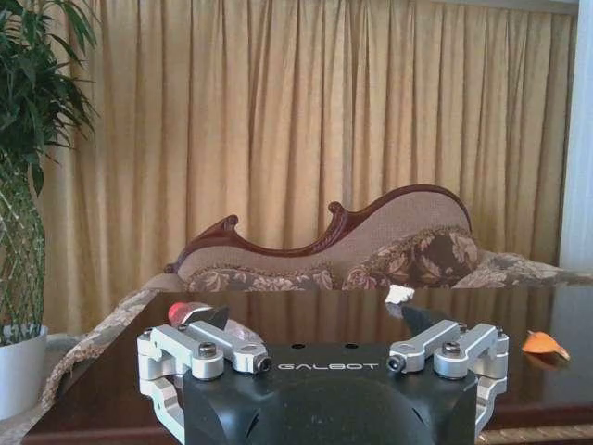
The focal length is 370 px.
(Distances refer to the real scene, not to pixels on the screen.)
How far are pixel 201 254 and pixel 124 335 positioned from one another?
1.363 meters

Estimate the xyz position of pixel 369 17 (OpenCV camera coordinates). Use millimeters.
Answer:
(482, -1424, 2461)

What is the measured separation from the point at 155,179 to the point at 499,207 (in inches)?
95.57

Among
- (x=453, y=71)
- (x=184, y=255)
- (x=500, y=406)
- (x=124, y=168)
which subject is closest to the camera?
(x=500, y=406)

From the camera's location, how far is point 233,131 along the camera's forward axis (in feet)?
7.814

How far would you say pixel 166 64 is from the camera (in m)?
2.292

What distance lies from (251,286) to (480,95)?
219.8cm

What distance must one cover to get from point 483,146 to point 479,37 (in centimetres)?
76.9

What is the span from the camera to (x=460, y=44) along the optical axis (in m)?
2.576

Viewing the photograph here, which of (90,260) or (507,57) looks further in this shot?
(507,57)

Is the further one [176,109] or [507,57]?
[507,57]

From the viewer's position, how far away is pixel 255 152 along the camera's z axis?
2433mm

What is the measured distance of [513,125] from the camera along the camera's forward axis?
271.1 cm

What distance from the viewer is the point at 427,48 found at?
255.5 centimetres

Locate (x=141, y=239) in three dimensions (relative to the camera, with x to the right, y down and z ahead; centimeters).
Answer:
(-102.4, 8.2, 237.9)

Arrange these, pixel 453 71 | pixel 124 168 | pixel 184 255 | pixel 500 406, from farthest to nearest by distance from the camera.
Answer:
pixel 453 71 > pixel 124 168 > pixel 184 255 > pixel 500 406

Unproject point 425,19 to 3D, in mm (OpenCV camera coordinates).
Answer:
(892, -1456, 2536)

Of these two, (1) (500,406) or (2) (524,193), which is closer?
(1) (500,406)

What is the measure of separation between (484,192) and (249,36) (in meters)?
2.002

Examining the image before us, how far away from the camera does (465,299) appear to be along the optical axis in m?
0.742

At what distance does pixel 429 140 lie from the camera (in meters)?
2.609

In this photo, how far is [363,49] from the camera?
2487mm

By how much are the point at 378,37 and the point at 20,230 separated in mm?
2382
